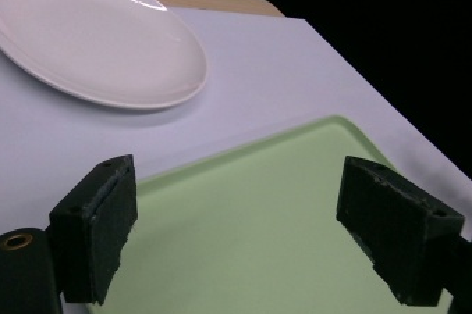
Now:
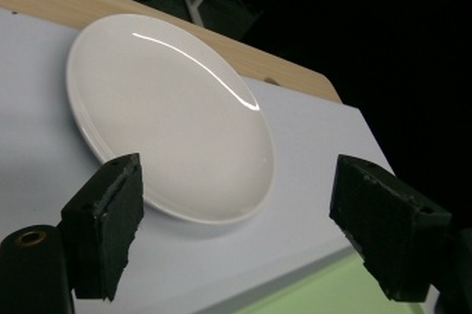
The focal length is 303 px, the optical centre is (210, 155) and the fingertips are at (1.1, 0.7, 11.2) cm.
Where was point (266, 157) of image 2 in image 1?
[196, 55]
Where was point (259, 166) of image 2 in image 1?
[190, 61]
